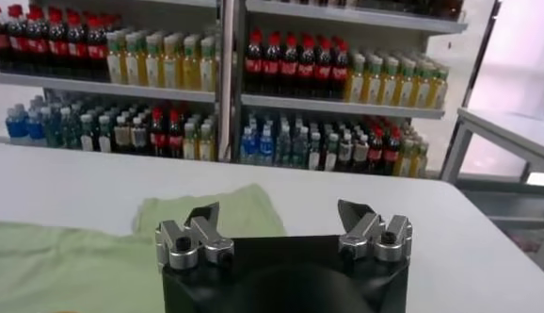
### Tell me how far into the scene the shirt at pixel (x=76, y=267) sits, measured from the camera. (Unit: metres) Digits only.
0.31

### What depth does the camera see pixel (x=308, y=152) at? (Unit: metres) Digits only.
1.41

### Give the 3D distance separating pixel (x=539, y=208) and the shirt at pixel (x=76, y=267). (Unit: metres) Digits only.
2.64

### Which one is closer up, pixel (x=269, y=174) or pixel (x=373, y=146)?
pixel (x=269, y=174)

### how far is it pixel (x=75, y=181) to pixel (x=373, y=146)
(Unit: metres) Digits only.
1.18

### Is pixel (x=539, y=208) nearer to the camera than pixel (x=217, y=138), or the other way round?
pixel (x=217, y=138)

